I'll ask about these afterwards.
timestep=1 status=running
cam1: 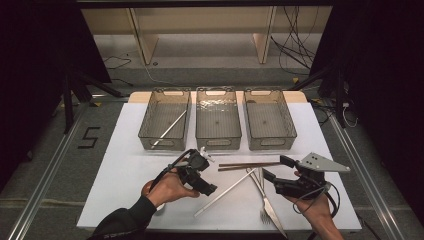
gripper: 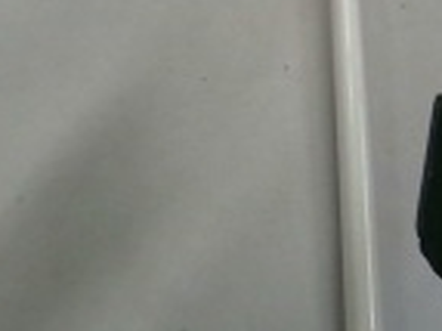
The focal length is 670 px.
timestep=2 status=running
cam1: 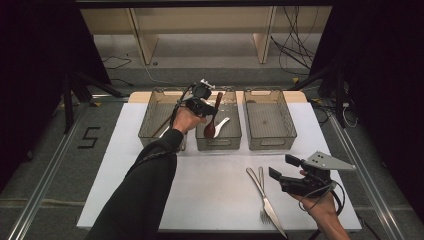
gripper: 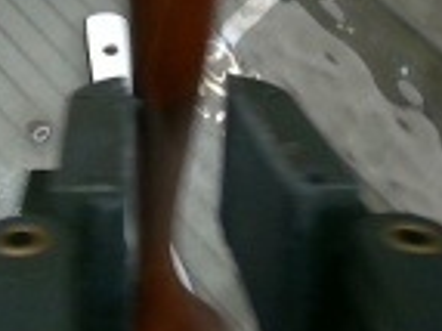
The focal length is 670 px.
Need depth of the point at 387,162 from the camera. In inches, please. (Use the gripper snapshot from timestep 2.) 9.3 inches.
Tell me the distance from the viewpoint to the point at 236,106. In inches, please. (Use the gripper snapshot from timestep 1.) 6.3 inches.
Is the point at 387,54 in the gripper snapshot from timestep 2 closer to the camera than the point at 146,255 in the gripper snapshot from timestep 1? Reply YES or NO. NO.
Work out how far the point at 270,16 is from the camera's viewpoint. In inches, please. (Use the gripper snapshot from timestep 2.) 9.9 inches.
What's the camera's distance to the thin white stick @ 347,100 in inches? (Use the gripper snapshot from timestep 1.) 6.6 inches.
